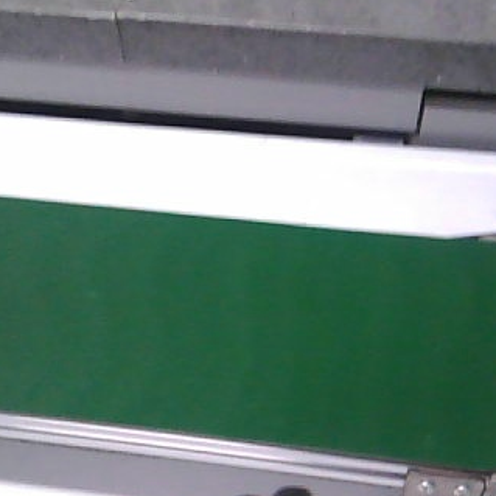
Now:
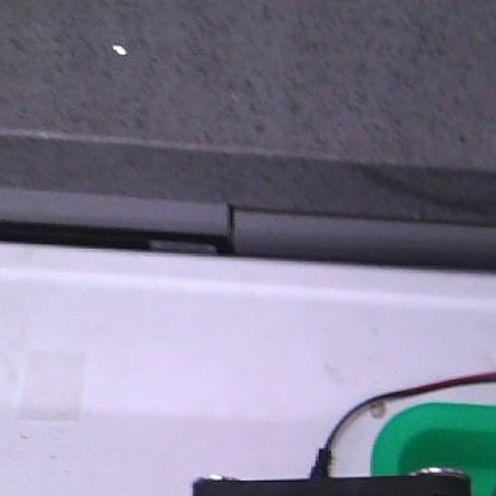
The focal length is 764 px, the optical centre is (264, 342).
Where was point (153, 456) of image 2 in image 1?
hidden
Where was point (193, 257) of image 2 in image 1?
[389, 146]
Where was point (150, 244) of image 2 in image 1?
[353, 137]
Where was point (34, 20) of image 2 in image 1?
out of view
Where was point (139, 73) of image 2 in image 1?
out of view
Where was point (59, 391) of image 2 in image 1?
[297, 217]
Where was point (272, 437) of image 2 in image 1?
hidden
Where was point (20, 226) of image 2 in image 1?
[262, 121]
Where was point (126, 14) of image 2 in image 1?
out of view
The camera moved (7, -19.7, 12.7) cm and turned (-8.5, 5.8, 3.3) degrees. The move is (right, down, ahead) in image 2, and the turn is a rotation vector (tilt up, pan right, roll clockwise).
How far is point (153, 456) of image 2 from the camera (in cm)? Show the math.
Match in image 1: hidden, so can't triangulate
Depth: about 39.0 cm
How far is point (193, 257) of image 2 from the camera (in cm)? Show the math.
Match in image 1: (389, 146)
Lens distortion: small
Without the rotation = (389, 146) rotated by (8.5, -5.8, -3.3) degrees = (300, 17)
Shift in y = 17 - 257 = -240 px
Pixels from centre = 17 - 342 = -325 px
Depth = (focal length * move down - pixels from centre * move ahead) / shift = (764 * (-19.7) - (-325) * 12.7) / (-240) = (-15050.8 - (-4127.5)) / (-240) = -10923.3 / (-240) = 45.5 cm
